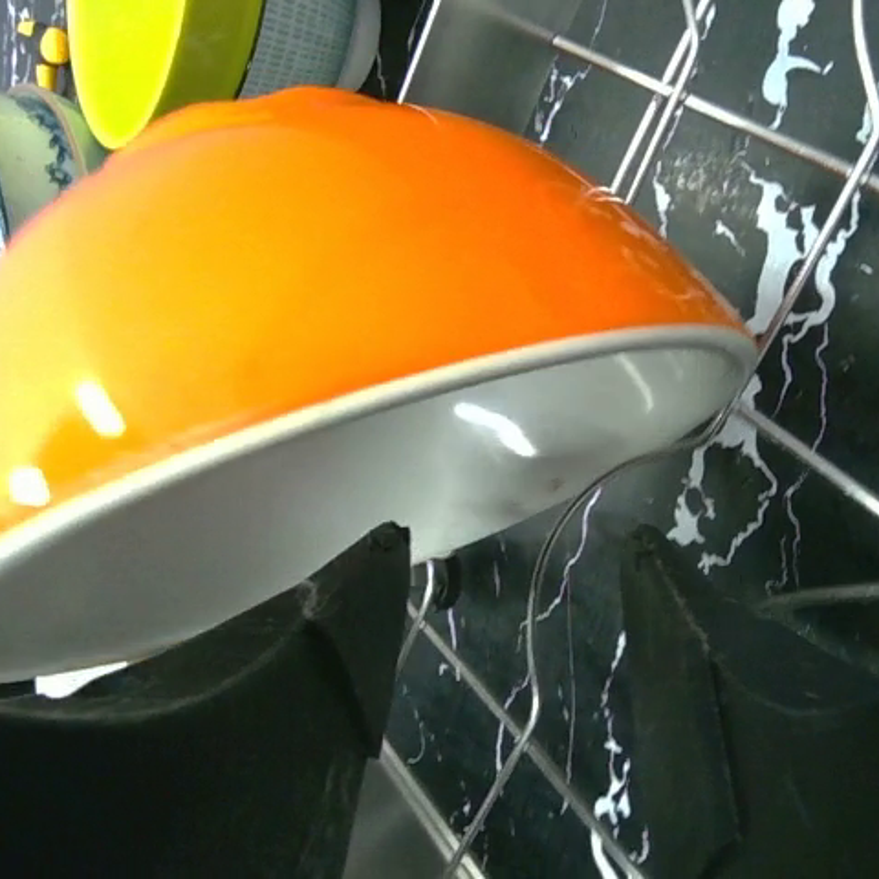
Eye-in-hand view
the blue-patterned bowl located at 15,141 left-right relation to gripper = left
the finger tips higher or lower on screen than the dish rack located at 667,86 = lower
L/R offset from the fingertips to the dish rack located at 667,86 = right by 3.9cm
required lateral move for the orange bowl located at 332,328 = left
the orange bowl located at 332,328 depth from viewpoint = 8.8cm
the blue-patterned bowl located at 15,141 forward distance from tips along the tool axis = 15.2cm
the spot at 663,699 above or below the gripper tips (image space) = below
